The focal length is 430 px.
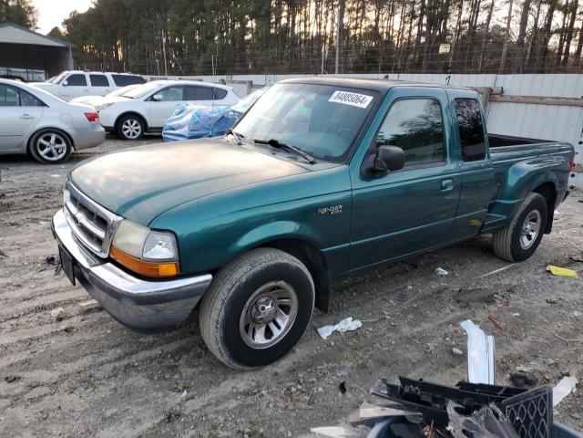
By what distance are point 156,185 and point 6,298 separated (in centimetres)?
200

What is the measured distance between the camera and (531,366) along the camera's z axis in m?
3.24

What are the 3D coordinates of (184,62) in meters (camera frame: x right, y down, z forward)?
(-11.44, -16.70, 46.28)

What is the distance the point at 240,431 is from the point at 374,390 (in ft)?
3.05

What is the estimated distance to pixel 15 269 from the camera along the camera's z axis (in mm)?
4168

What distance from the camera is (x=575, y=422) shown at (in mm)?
2691

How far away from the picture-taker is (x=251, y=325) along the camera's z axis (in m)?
2.87

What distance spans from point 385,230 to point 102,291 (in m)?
2.08

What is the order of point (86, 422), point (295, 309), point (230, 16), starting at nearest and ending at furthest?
point (86, 422)
point (295, 309)
point (230, 16)

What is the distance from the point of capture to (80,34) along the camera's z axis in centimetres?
6291

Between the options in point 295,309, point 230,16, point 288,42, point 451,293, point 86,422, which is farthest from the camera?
point 230,16

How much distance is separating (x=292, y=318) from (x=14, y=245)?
11.4ft

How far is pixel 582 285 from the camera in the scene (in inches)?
183

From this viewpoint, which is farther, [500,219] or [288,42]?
[288,42]

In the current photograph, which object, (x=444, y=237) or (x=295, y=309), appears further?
(x=444, y=237)

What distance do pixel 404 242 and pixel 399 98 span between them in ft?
3.83

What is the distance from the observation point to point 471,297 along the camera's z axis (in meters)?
4.23

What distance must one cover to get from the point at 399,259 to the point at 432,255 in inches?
63.9

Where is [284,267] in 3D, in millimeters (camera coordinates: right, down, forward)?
(-44, 317, 2814)

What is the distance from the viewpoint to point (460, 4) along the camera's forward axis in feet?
67.7

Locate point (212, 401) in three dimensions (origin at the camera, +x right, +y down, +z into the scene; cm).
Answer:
(-49, 114, 269)

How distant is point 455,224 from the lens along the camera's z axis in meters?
4.04

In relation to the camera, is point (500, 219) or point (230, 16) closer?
point (500, 219)
